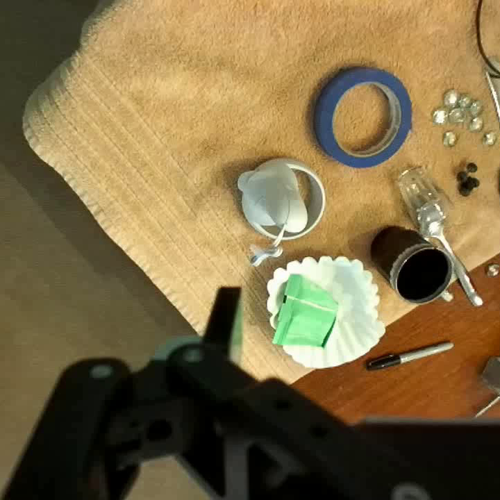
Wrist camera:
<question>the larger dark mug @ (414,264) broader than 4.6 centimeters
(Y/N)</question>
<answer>Y</answer>
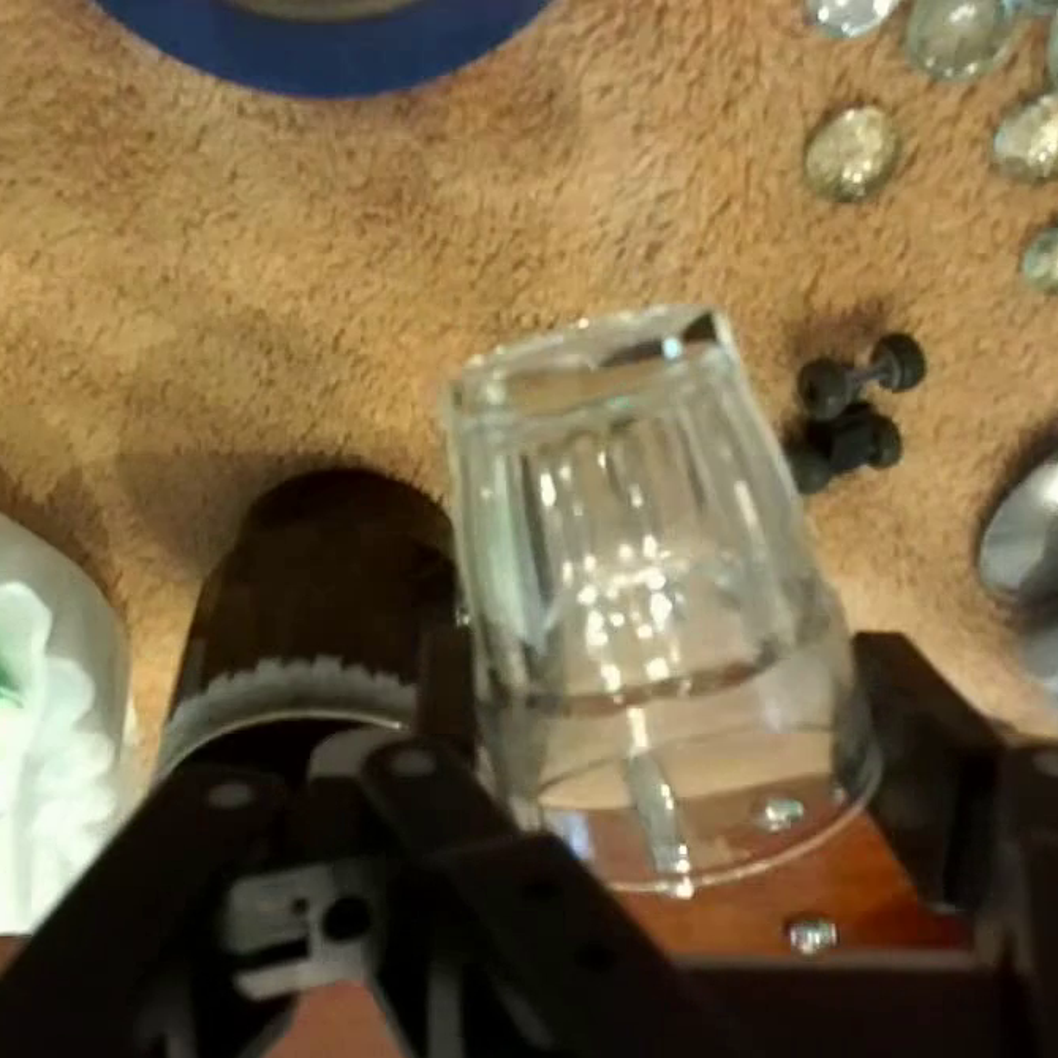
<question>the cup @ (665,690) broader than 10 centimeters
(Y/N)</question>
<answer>N</answer>
